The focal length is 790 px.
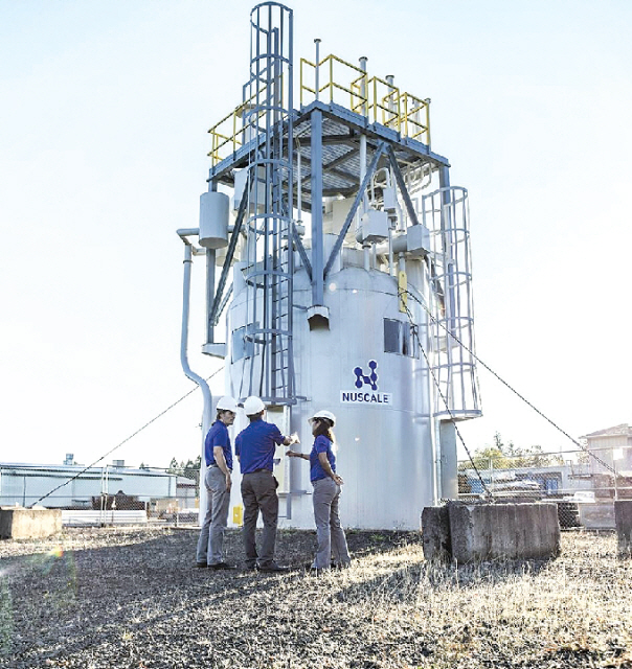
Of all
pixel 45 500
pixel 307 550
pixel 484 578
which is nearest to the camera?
pixel 484 578

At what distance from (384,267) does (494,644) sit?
1365 cm

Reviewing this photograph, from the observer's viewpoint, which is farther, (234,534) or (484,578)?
(234,534)

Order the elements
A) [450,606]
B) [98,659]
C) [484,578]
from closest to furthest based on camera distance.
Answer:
[98,659] < [450,606] < [484,578]

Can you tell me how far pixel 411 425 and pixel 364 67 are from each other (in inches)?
322

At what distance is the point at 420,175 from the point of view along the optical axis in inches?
767

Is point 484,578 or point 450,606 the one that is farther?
point 484,578

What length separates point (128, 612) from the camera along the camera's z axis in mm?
6094

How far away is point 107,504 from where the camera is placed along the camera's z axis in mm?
35562

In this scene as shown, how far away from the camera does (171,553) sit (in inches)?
440

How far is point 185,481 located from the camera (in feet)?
187

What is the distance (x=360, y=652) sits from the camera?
4684 mm

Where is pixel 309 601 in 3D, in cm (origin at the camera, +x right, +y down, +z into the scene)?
(-5, 216, 636)

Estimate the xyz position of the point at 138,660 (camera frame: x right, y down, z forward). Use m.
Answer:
(-1.04, 1.92, 4.62)

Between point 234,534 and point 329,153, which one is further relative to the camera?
point 329,153

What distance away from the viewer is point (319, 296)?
15578 mm

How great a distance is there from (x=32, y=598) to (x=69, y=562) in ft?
10.0

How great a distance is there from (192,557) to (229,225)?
9709 mm

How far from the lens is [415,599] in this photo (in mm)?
6238

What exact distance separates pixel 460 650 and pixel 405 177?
16137 mm

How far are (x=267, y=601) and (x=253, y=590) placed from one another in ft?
2.48

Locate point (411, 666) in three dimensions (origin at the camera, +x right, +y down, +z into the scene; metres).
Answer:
(0.53, 1.84, 4.35)

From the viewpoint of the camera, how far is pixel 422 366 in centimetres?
1680
